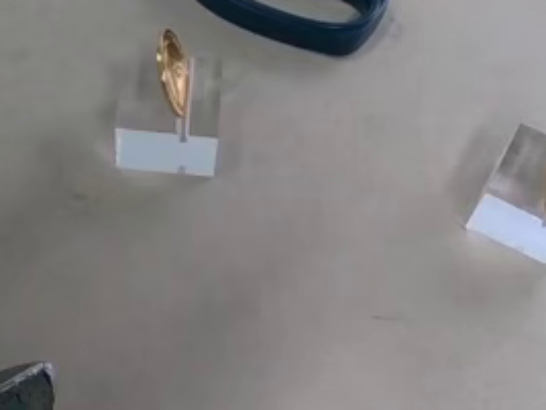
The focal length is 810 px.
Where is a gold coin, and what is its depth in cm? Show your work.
Position in the image: (170, 58)
Endpoints: (173, 33), (173, 113)
Span in the image = 113 - 33 = 80 px
Real span ~ 2.3 cm
Depth = focal length * real span / span in the image = 810 * 2.3 / 80 = 23.3 cm
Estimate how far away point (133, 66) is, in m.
0.245
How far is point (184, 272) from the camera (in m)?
0.210
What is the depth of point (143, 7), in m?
0.260
